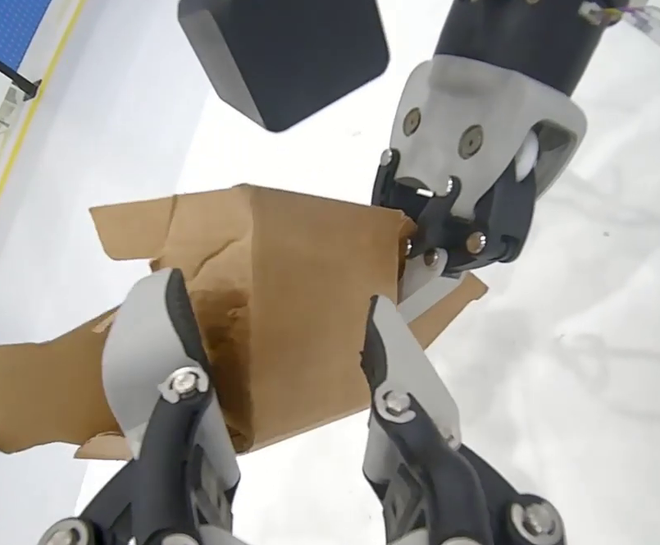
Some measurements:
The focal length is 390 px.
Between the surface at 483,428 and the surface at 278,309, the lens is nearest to the surface at 278,309.
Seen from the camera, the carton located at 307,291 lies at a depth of 134 millimetres.
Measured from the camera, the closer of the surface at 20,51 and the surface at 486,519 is the surface at 486,519.
